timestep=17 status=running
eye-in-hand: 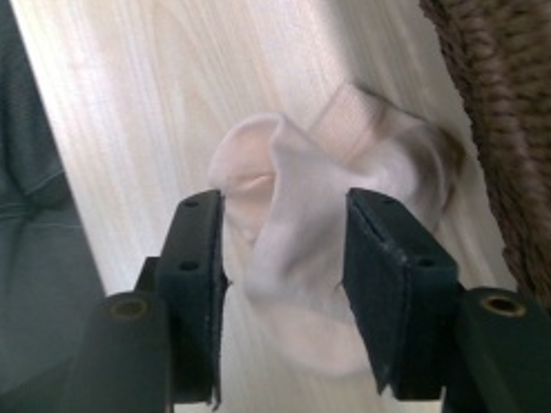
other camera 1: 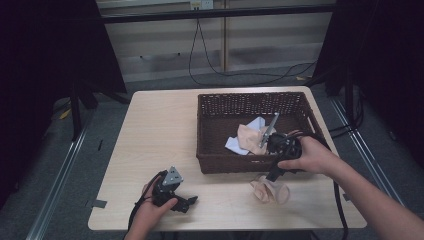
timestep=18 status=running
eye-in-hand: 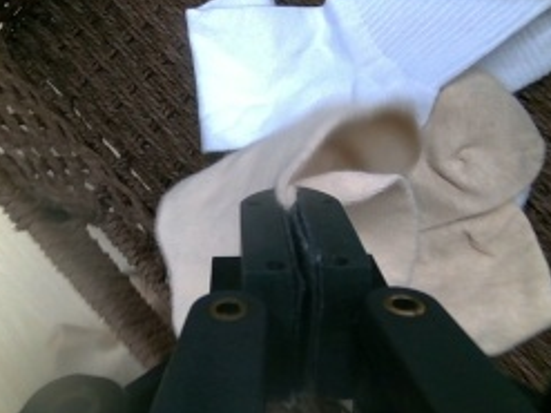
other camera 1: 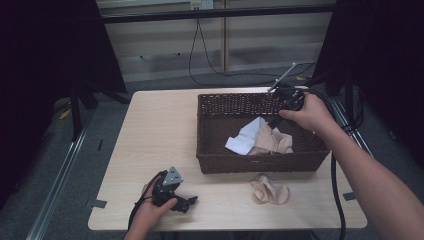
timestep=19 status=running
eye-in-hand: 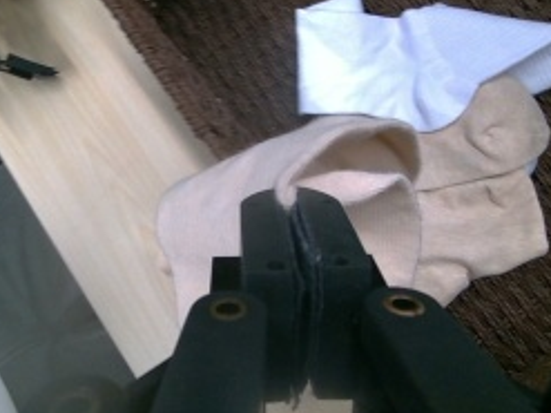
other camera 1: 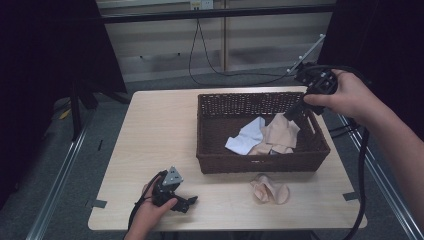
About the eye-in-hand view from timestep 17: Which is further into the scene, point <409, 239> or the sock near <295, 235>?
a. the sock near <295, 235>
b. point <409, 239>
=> a. the sock near <295, 235>
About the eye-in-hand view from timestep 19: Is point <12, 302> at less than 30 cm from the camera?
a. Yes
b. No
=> b. No
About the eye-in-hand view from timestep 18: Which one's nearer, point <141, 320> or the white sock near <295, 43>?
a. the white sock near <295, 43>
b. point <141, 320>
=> b. point <141, 320>
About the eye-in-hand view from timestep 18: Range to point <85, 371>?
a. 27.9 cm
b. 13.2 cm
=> a. 27.9 cm
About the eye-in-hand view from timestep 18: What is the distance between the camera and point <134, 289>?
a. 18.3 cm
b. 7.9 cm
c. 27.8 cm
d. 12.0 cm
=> a. 18.3 cm
